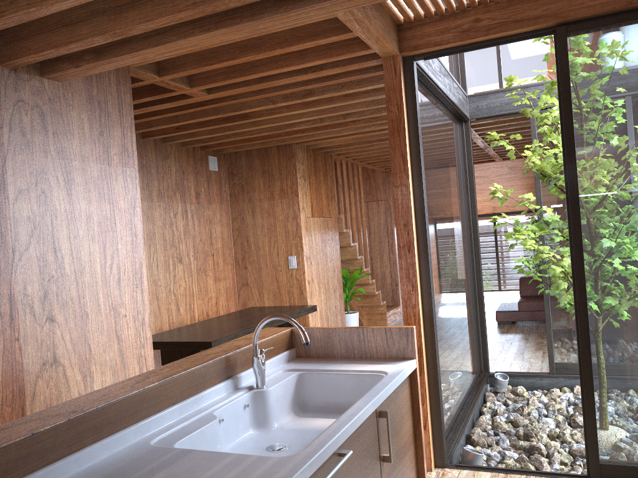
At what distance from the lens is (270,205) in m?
5.71

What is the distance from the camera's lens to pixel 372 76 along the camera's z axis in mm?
3610

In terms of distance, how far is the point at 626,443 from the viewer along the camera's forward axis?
269 centimetres

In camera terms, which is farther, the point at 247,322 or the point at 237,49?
the point at 247,322

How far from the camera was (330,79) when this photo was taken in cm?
343

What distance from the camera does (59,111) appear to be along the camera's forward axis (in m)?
2.41

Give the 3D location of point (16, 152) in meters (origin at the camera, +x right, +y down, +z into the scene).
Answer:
(-1.24, -0.36, 2.21)

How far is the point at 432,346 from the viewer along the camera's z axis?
10.0 ft

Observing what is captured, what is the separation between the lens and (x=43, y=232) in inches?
90.3

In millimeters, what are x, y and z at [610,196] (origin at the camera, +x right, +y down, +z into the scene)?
(1367, -219, 2675)

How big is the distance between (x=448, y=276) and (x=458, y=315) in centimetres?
42

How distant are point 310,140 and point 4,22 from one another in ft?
12.6

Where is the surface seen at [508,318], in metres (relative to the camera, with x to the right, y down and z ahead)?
(2.36, 1.00, 7.25)

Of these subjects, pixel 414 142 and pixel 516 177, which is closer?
pixel 414 142

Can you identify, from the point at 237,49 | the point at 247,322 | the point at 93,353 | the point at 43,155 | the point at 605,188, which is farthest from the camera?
the point at 247,322

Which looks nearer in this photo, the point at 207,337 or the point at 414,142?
the point at 414,142

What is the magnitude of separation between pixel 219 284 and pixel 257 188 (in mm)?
1072

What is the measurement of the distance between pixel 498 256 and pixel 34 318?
32.3ft

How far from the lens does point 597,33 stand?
267 centimetres

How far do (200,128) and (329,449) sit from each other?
3.55 m

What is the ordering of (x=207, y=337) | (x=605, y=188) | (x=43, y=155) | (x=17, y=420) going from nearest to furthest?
(x=17, y=420) < (x=43, y=155) < (x=605, y=188) < (x=207, y=337)

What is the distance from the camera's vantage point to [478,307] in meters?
4.90

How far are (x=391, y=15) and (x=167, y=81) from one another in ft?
4.29
